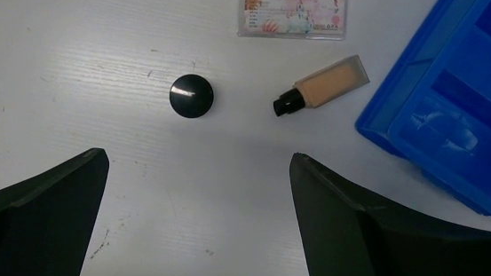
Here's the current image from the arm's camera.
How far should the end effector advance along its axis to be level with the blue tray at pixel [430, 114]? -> about 167mm
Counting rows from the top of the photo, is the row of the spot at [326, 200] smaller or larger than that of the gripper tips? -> larger
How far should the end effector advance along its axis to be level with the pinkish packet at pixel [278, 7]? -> about 251mm
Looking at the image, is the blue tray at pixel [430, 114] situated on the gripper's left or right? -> right
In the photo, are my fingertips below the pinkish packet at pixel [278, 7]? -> yes
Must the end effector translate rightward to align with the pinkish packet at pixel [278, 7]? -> yes
